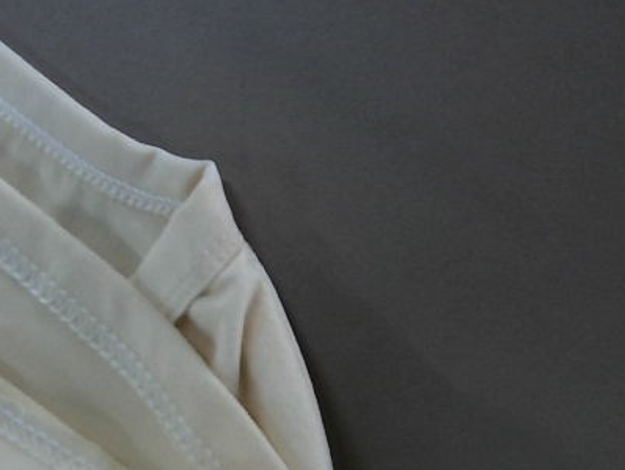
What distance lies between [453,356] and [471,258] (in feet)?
0.080

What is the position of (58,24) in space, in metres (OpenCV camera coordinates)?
(-0.068, -0.057, 0.193)

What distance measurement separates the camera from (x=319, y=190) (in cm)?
18.5

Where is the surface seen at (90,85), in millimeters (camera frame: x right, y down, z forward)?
(-59, -40, 192)

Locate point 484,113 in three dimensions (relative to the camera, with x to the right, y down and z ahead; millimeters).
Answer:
(42, -29, 183)

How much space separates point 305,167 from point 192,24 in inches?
1.89

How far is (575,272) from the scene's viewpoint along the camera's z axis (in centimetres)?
17.9

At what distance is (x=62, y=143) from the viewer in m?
0.189

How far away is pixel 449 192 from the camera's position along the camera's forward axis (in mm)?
183

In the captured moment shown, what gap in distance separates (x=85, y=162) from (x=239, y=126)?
0.042m

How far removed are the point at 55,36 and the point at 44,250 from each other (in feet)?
0.190

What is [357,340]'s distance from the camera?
182 mm

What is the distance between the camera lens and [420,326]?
7.14 inches

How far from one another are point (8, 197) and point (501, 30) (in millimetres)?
132

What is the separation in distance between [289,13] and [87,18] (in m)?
0.054

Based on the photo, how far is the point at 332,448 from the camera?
181 millimetres

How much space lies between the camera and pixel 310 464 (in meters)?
0.166

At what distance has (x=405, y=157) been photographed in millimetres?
184
